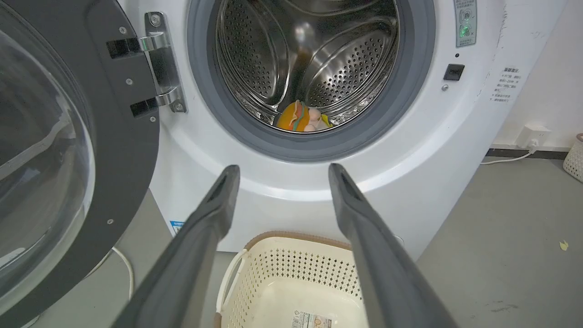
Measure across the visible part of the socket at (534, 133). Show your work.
Physical size ≈ 10.3 cm
Endpoints: (526, 147), (539, 125)
Size in pixels = √((539 - 526)² + (147 - 125)²) = 26 px
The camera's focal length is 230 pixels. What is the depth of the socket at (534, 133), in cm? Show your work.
Distance = focal length · physical size / size in pixels = 230 · 10.3 / 26 = 91.1 cm
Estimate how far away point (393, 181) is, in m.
0.412
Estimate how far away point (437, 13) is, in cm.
28.1
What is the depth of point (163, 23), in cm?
30.7
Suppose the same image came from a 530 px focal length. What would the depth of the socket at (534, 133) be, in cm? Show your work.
Distance = focal length · physical size / size in pixels = 530 · 10.3 / 26 = 210.0 cm
